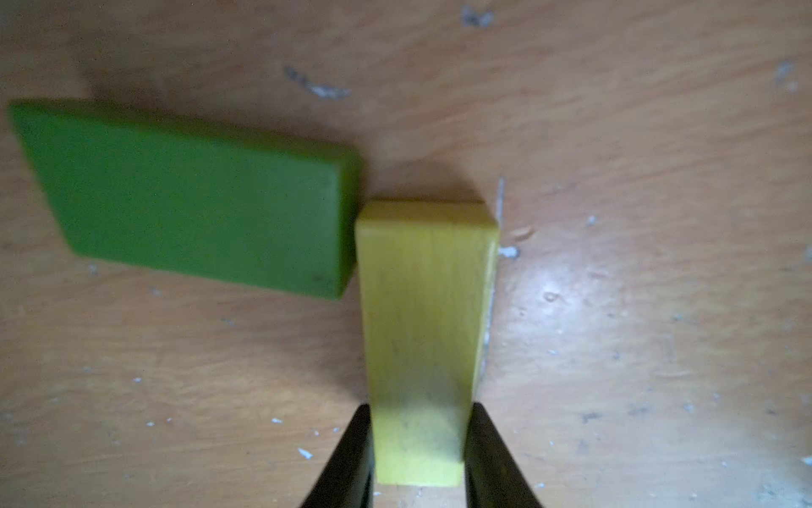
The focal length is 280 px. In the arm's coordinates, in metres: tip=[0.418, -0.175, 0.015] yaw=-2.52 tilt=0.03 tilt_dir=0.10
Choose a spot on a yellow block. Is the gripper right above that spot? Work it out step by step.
Yellow block: pixel (421, 408)
Going straight down, the gripper lands at: (415, 418)
Gap right in the image ≈ 0.002 m
Gap up in the image ≈ 0.020 m
Image right, in the arm's axes = (cos(yaw), sin(yaw)) = (cos(-2.52), sin(-2.52)) = (-0.813, -0.582)
Image up, in the arm's axes = (-sin(yaw), cos(yaw)) = (0.582, -0.813)
Move = gap right × image right + gap up × image up = 0.002 × (-0.813, -0.582) + 0.020 × (0.582, -0.813) = (0.010, -0.017) m
Target = tip + move = (0.418, -0.175) + (0.010, -0.017) = (0.428, -0.192) m
Length of the move = √(0.010² + (-0.017)²) = 0.01972 m
Lined up (within 0.02 m)? 0.01972 < 0.02, so yes
